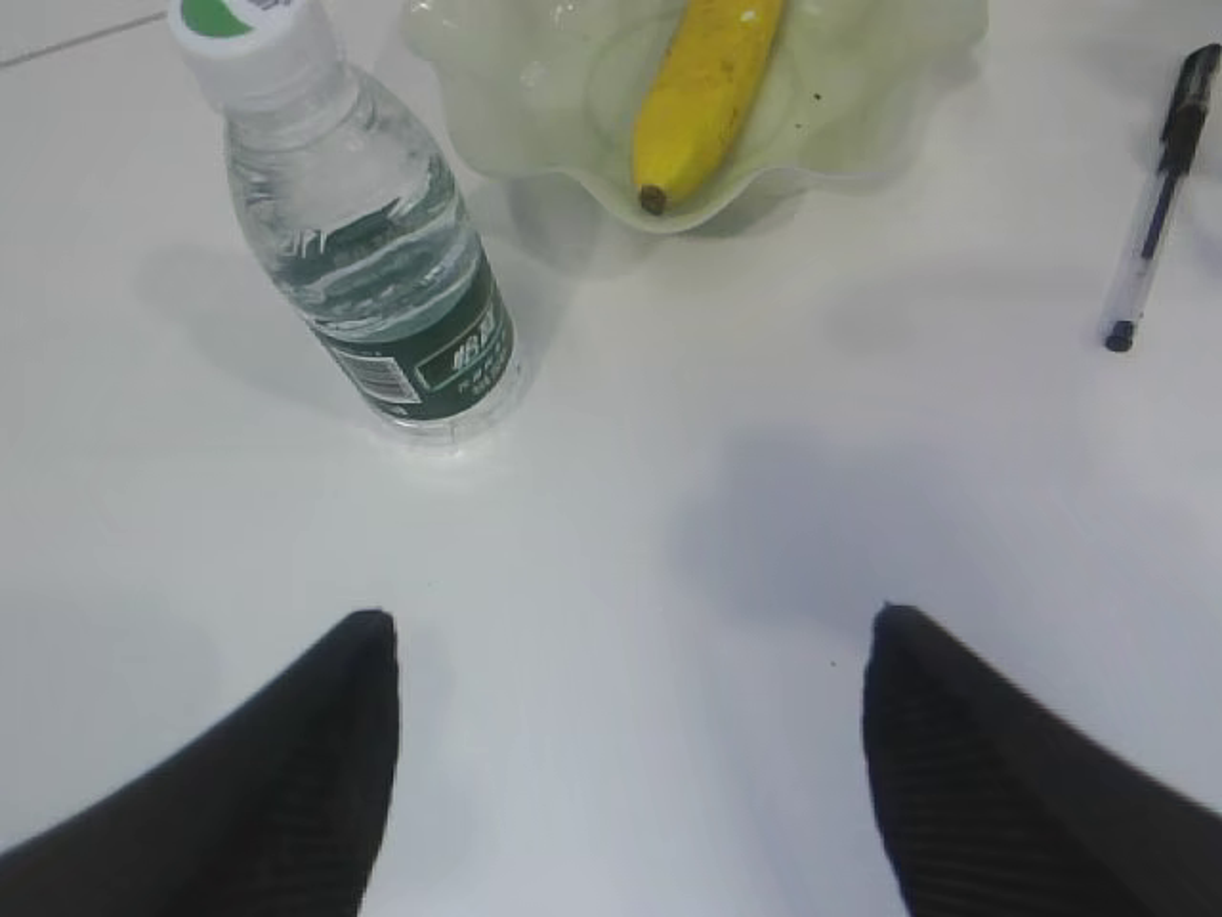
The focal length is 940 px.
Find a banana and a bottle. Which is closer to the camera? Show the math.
Banana: at (707, 86), depth ≈ 35.9 cm
Bottle: at (373, 249), depth ≈ 24.6 cm
Depths: 24.6 < 35.9
Answer: bottle
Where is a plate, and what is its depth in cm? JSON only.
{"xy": [860, 106], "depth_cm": 38.1}
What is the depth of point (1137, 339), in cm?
34.0
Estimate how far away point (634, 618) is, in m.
0.313
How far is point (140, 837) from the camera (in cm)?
7.1
